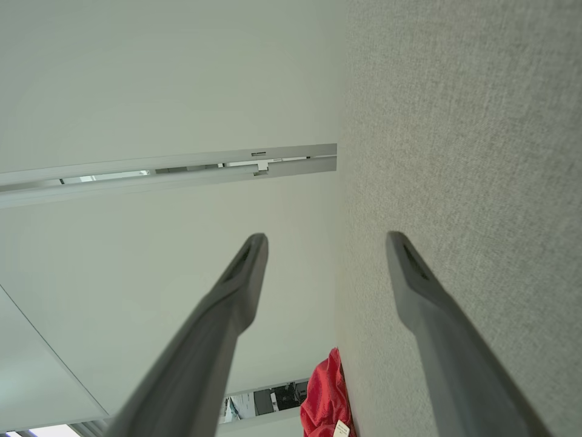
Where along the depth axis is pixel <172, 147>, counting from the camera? 0.743 meters
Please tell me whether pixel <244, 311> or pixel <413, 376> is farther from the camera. pixel <413, 376>
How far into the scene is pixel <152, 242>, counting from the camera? 0.879 meters
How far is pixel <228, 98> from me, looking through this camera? 0.693 meters
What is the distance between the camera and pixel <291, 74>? 0.678 meters
